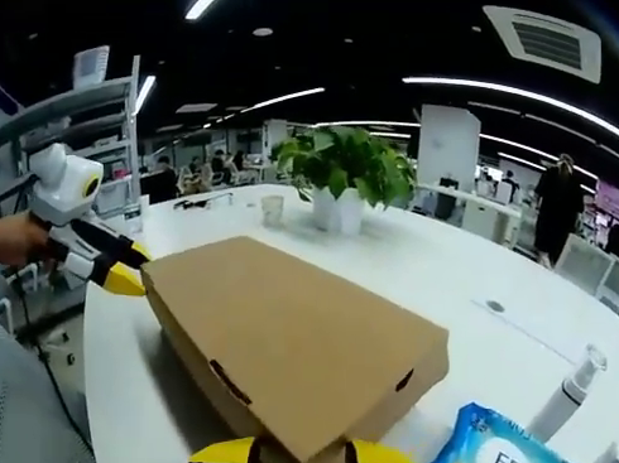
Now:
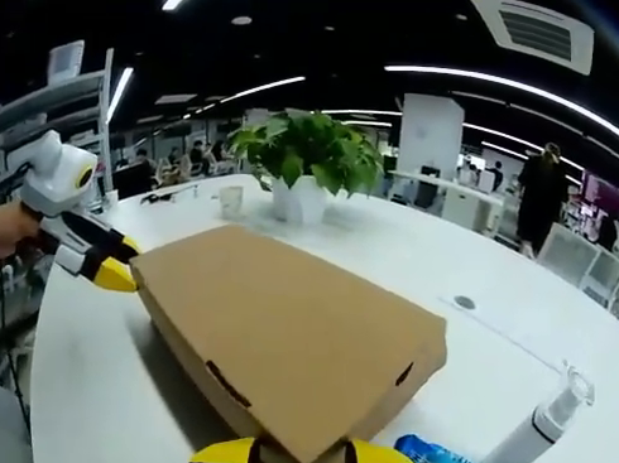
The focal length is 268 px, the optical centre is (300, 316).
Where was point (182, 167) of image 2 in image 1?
[203, 175]
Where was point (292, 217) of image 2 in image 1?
[332, 227]
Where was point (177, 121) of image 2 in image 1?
[197, 130]
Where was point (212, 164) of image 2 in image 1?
[234, 174]
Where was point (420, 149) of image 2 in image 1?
[437, 160]
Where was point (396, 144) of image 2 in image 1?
[414, 156]
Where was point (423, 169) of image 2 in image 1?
[442, 181]
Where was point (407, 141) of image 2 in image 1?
[425, 153]
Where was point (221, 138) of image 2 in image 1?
[242, 148]
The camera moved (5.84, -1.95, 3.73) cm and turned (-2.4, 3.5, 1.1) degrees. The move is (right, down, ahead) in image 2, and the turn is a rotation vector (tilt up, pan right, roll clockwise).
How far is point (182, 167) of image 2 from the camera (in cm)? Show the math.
In image 1: (203, 175)
Lens distortion: too large to triangulate
Depth ≈ 496.4 cm
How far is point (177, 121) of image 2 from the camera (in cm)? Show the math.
In image 1: (197, 130)
Lens distortion: too large to triangulate
Depth ≈ 456.9 cm
